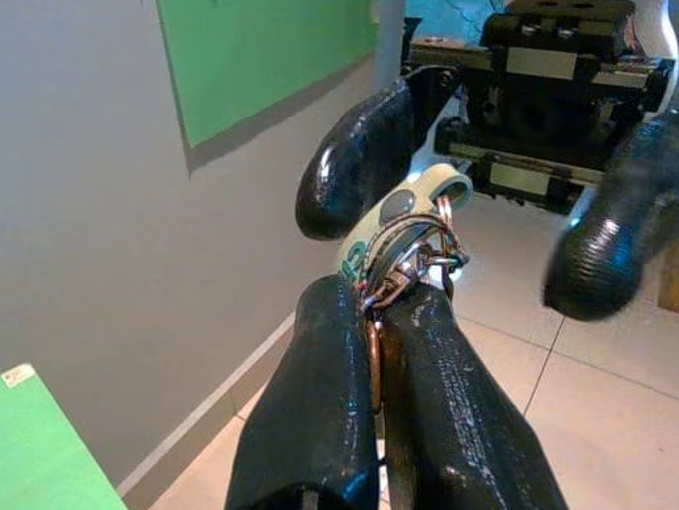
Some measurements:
### camera to pixel (427, 284) distance pls
(in m) Return JSON.
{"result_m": 0.09}

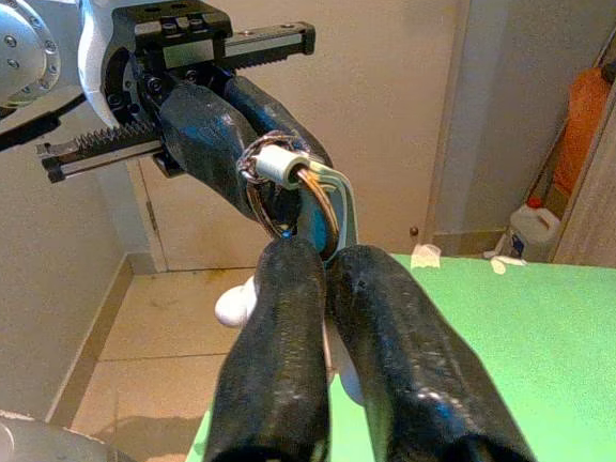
### camera to pixel (60, 389) distance pls
(in m) Return JSON.
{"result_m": 1.05}

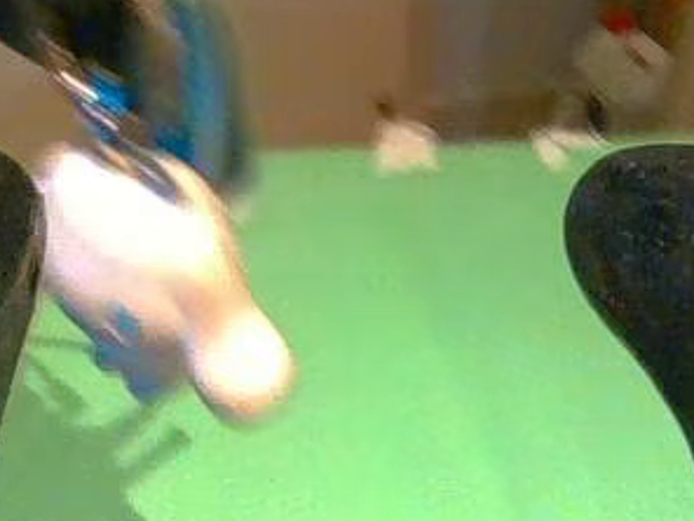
### camera to pixel (1, 346) distance pls
(in m) Return JSON.
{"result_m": 0.09}

